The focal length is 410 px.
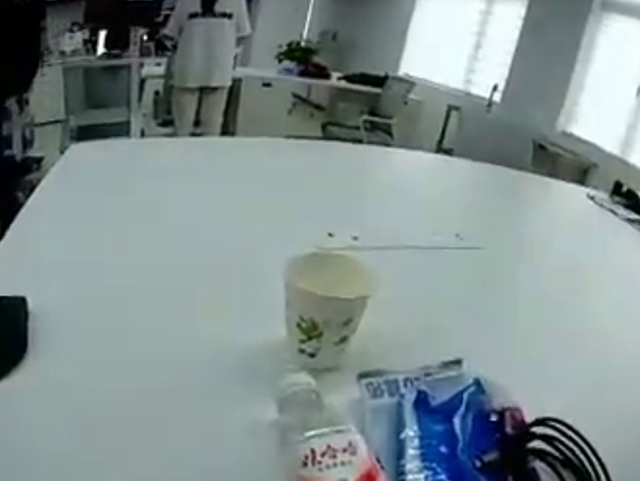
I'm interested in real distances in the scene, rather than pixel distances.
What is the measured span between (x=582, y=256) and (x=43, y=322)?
0.91m

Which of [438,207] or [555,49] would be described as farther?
[555,49]

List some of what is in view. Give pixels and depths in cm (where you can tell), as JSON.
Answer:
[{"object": "blue packet", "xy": [440, 456], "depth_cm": 24.2}, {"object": "black cable", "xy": [563, 460]}, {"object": "paper cup", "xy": [325, 308], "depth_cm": 30.2}, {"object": "white table", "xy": [137, 267], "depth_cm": 43.6}]

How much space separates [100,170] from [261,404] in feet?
2.08

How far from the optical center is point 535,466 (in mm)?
256

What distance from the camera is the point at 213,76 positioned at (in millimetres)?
2454

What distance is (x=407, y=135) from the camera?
3286 millimetres

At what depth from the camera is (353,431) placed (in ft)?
0.72

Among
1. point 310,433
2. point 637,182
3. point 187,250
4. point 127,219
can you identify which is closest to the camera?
point 310,433

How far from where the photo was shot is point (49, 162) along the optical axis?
2.93 m

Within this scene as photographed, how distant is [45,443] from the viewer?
0.22 m

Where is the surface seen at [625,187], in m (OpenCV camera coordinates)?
(1.390, -0.324, 1.521)

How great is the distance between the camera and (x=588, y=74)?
2.33 m

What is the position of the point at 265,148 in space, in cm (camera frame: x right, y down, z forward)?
(-12.9, -21.7, 94.4)

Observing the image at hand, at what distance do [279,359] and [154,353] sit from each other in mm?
110

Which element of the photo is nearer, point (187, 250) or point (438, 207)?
point (187, 250)

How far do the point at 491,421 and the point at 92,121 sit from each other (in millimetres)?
2459

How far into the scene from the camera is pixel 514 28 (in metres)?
2.93
